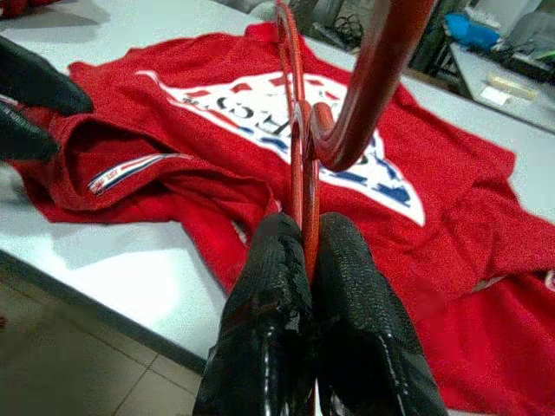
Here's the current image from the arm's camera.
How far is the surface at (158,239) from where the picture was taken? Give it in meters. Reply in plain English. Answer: 0.211 metres, roughly.
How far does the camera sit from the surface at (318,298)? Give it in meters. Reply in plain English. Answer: 0.068 metres.
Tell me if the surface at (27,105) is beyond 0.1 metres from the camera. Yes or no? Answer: Yes.
